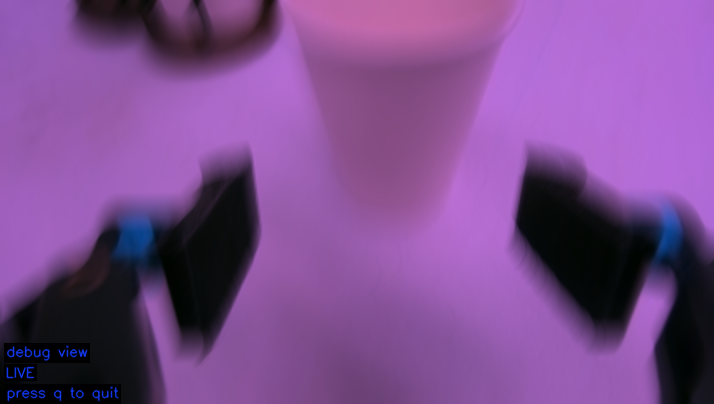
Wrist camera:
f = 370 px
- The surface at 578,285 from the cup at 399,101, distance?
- Close to 0.066 meters.
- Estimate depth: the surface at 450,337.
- It's 0.132 meters away.
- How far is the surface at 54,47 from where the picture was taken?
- About 0.296 meters from the camera.
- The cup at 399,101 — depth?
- It's about 0.108 meters away.
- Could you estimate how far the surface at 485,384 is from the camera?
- About 0.121 meters.
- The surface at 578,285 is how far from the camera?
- Estimated at 0.078 meters.
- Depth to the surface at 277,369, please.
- Depth: 0.128 meters.
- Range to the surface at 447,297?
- Approximately 0.141 meters.
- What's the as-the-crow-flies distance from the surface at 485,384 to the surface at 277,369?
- That's roughly 0.071 meters.
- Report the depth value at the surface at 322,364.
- 0.129 meters, roughly.
